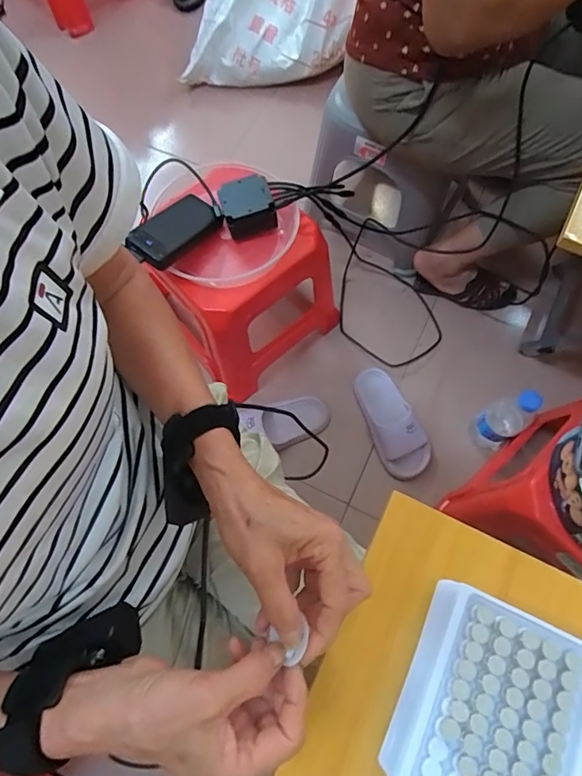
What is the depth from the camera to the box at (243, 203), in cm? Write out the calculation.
Edge pixels: (234, 179), (254, 236)
Physical size parallel to the image plane ~ 9.4 cm
Size in pixels = sqrt((254 - 234)**2 + (236 - 179)**2) = 60 px
Focal length ~ 470 px
Distance from the camera = focal length * physical size / size in pixels = 470 * 9.4 / 60 = 73.6 cm
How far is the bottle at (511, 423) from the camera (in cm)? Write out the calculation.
Edge pixels: (474, 440), (540, 395)
Physical size parallel to the image plane ~ 13.9 cm
Size in pixels = sqrt((540 - 474)**2 + (440 - 395)**2) = 80 px
Distance from the camera = focal length * physical size / size in pixels = 470 * 13.9 / 80 = 81.7 cm
